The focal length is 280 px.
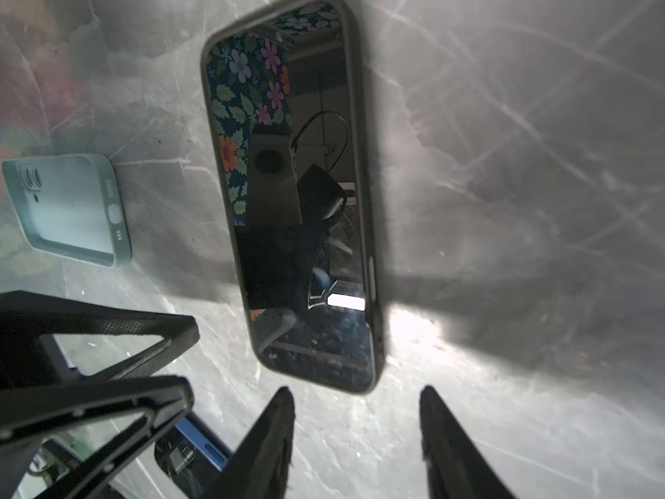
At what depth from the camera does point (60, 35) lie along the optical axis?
19.0cm

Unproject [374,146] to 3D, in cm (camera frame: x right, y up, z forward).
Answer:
(1.7, 3.7, 10.6)

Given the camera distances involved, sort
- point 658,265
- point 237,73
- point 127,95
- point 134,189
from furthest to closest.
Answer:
point 134,189 → point 127,95 → point 237,73 → point 658,265

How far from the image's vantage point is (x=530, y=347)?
9.5cm

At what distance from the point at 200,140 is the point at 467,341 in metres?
0.157

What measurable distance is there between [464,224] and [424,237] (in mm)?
15

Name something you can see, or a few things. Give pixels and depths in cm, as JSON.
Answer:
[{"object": "pale empty case", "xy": [70, 207], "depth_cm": 23.5}]

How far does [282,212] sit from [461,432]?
9.9cm

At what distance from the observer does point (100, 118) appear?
0.627 feet

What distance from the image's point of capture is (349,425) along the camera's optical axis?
148 millimetres

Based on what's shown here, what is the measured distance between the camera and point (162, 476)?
0.925 feet

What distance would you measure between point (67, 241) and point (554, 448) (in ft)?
1.153

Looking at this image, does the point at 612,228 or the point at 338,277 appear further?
the point at 338,277

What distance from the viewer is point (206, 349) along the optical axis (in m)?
0.196

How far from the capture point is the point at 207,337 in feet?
0.629

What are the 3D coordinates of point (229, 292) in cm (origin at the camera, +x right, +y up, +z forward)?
(-6.0, -2.3, 17.0)

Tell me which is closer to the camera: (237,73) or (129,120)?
(237,73)

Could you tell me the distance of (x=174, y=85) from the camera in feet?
0.494
